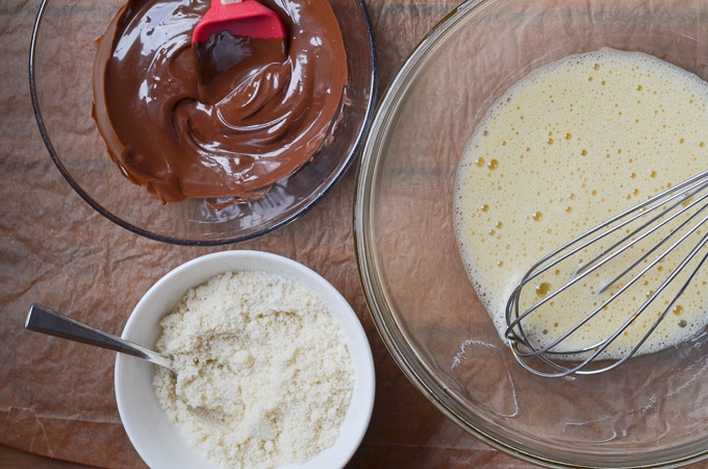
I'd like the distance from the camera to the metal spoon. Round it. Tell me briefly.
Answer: Somewhere near 0.58 m.
